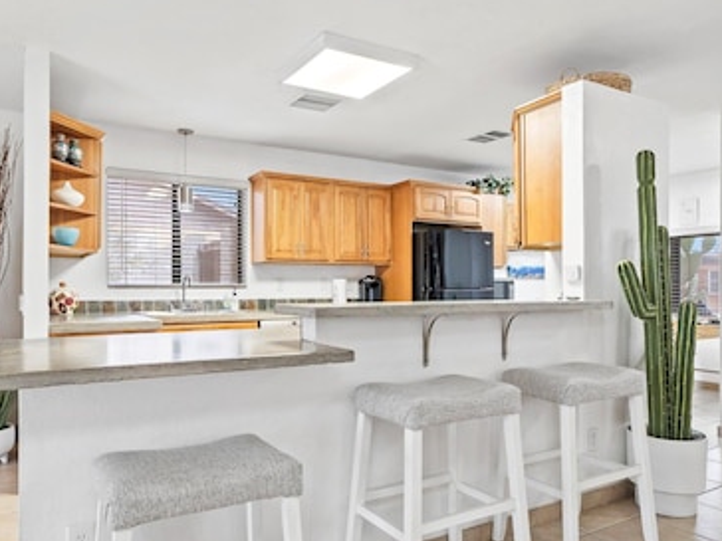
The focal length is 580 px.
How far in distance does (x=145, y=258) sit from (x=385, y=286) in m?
2.30

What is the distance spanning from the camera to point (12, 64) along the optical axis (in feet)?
10.8

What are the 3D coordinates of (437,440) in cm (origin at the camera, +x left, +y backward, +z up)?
(-31, -230, -69)

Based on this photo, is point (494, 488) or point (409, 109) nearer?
point (494, 488)

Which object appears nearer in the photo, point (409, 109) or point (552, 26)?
point (552, 26)

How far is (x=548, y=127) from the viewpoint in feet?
10.3

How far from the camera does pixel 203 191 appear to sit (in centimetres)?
511

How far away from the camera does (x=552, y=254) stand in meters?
3.24

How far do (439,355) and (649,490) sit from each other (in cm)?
103

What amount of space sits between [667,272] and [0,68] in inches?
149

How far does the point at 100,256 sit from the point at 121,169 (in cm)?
74

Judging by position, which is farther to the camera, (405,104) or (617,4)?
(405,104)

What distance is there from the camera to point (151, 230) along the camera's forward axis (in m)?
4.84

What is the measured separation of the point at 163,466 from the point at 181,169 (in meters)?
3.90

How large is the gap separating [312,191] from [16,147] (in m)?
2.35

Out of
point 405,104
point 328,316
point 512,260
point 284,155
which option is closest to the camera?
point 328,316

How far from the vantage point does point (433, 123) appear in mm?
4605

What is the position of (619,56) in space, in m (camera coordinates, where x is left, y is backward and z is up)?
(-1.42, -3.28, 1.17)

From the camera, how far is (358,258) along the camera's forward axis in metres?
5.53

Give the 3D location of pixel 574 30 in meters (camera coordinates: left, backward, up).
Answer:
(-1.05, -2.94, 1.18)

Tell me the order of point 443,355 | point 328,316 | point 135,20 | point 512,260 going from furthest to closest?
point 512,260 → point 135,20 → point 443,355 → point 328,316

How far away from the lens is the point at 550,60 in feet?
10.9

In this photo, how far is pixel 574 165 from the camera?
2932mm
